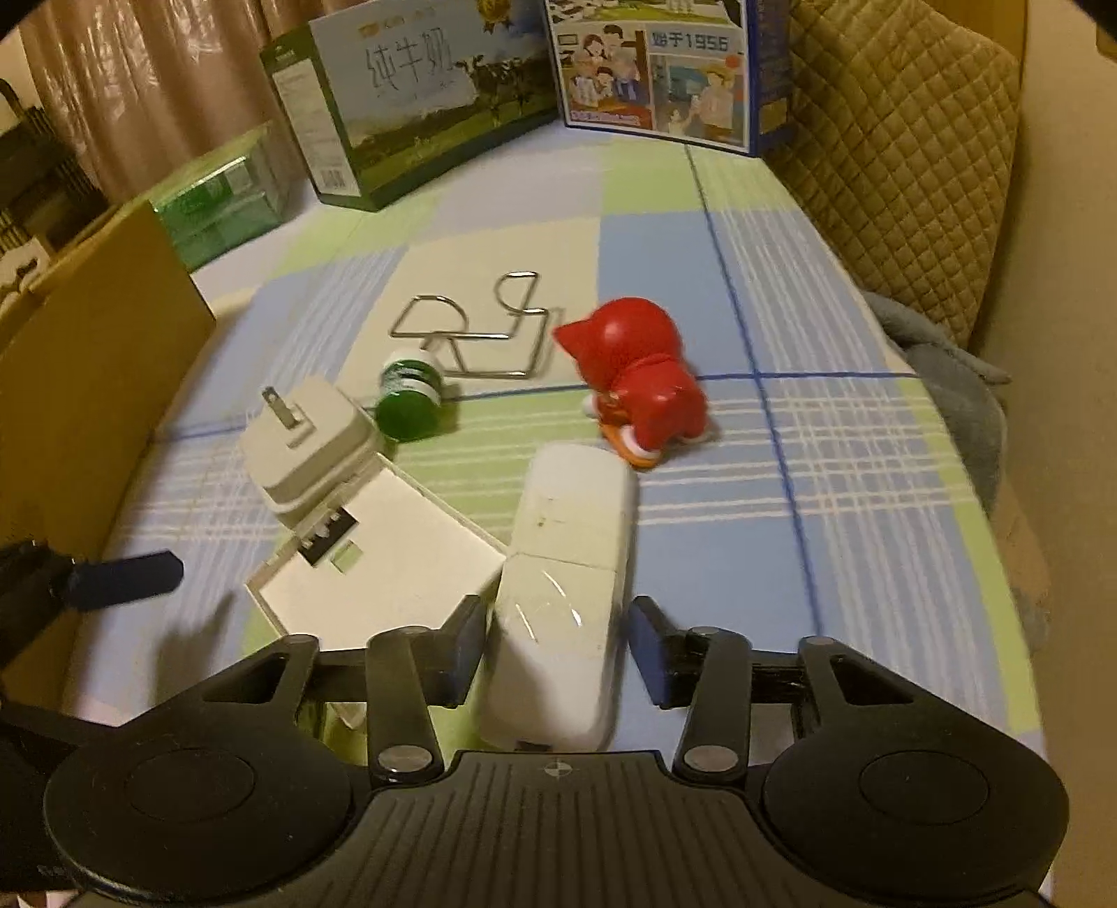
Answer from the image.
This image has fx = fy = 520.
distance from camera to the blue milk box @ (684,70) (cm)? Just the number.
35.4
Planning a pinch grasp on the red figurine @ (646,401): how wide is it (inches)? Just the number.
1.7
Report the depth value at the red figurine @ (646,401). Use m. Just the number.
0.193
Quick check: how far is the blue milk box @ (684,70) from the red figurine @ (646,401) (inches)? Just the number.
15.1
